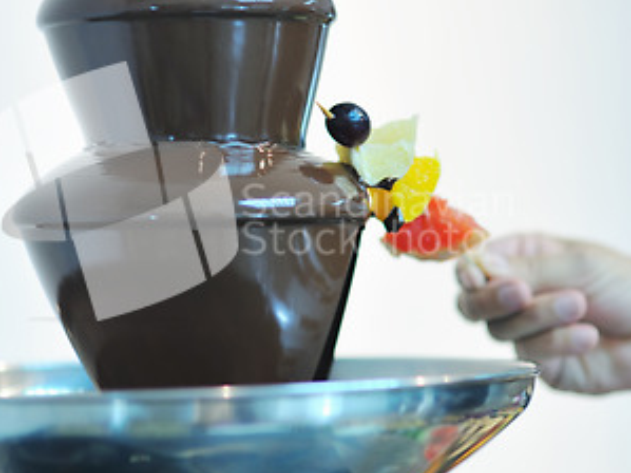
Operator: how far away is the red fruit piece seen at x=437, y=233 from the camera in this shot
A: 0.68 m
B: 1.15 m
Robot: B
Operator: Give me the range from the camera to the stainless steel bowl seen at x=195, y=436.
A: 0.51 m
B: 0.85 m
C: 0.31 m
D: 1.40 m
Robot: B
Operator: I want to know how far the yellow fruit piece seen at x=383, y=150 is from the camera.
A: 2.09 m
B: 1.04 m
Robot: B
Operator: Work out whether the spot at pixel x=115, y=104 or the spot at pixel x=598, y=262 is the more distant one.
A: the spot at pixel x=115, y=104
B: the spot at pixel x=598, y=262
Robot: B
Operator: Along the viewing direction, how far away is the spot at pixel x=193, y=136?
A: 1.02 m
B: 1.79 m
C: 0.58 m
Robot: A
